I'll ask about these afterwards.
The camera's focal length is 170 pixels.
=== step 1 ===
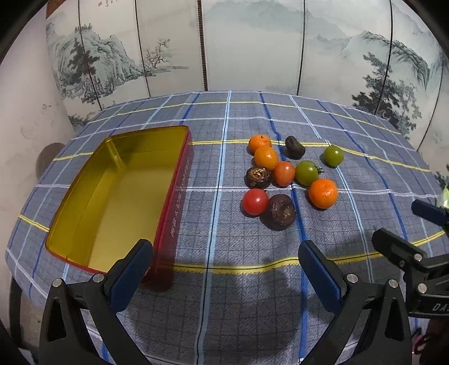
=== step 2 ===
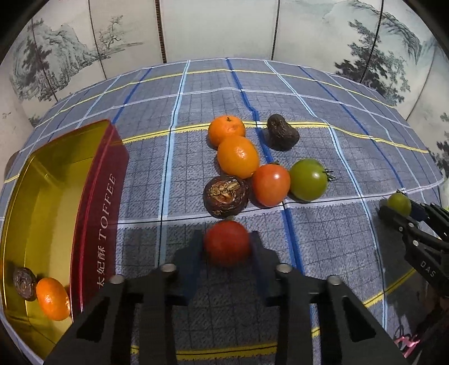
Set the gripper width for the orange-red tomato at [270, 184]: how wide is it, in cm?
~3.0 centimetres.
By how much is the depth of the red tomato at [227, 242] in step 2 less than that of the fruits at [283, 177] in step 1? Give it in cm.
11.6 centimetres.
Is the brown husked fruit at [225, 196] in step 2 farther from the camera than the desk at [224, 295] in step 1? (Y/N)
N.
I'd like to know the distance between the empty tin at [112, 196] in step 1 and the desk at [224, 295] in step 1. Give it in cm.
~21.7 centimetres.
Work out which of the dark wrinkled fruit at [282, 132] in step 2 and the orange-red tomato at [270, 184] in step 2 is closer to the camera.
The orange-red tomato.
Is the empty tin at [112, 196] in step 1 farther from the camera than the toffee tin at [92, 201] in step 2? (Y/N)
Y.
